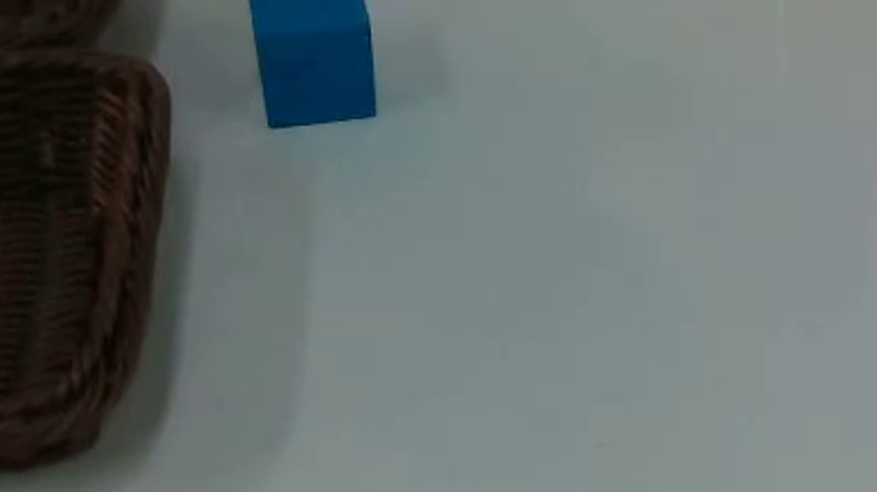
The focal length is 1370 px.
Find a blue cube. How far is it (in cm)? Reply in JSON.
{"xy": [309, 7], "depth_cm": 58.5}
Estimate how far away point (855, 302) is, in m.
0.54
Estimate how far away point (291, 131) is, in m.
0.61
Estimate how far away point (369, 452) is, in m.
0.49
